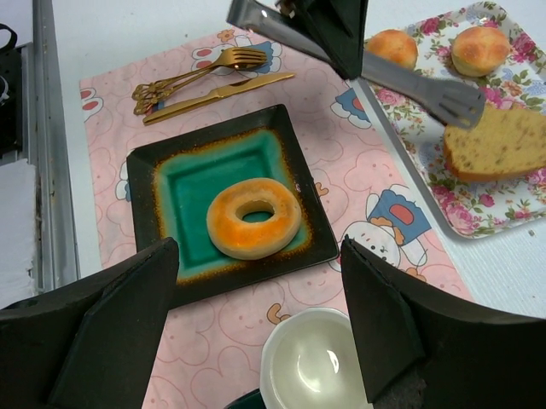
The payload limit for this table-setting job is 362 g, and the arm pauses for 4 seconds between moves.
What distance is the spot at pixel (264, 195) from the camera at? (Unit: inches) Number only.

13.6

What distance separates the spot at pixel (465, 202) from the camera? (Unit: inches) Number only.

14.2

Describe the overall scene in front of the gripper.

A table is set with a pink cartoon-patterned mat, gold-coloured cutlery and a dark-rimmed square plate holding a ring-shaped bread. A floral tray with more bread sits to one side, and a pale bowl or cup is near the bottom. Dark gripper fingers show at the lower edge, and a pair of metal tongs reaches in from the top.

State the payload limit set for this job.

The payload limit is 362 g.

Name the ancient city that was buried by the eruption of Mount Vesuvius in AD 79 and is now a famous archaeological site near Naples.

The city was Pompeii.

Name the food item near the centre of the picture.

A bagel

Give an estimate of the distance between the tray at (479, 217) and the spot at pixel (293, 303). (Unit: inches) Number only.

8.6

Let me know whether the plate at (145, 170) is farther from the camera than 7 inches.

Yes.

